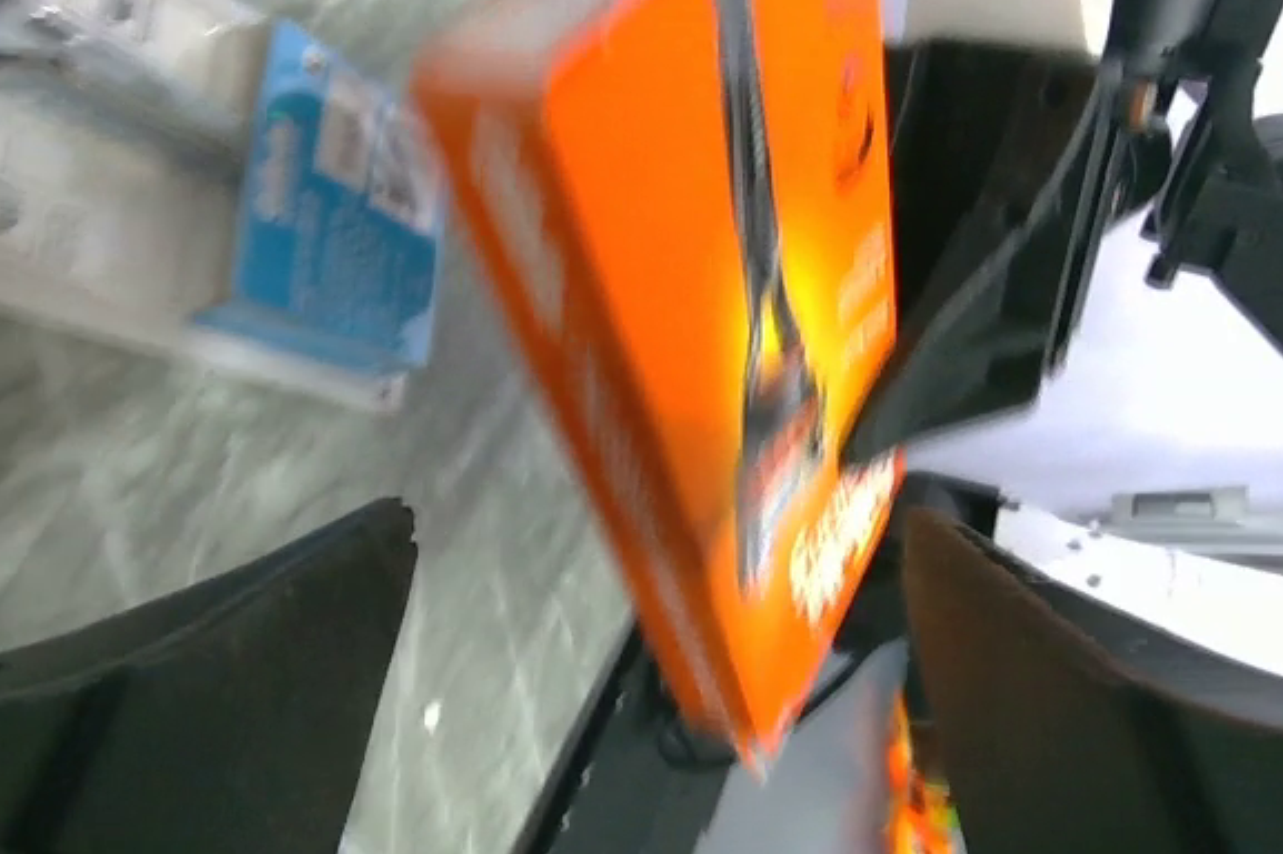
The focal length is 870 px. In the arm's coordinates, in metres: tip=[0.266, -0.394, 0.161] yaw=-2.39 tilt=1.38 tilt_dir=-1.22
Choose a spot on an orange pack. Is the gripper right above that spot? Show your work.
Orange pack: at (657, 118)
Spot straight below the gripper: (143, 548)
Offset right in the picture ~ -0.039 m (measured in the arm's xy plane; from this camera angle, the point appears right of the landing spot)
Offset up in the picture ~ 0.049 m
Picture right, in the arm's axes = (cos(yaw), sin(yaw)) = (cos(-2.39), sin(-2.39)) = (-0.731, -0.683)
Picture up, in the arm's axes = (-sin(yaw), cos(yaw)) = (0.683, -0.731)
Move = offset right * picture right + offset up * picture up = -0.039 * (-0.731, -0.683) + 0.049 * (0.683, -0.731) = (0.062, -0.009) m
Target = tip + move = (0.266, -0.394) + (0.062, -0.009) = (0.328, -0.403) m
Distance to move = sqrt(0.062**2 + (-0.009)**2) = 0.063 m
Lined up (within 0.02 m)? 0.063 >= 0.02, so no
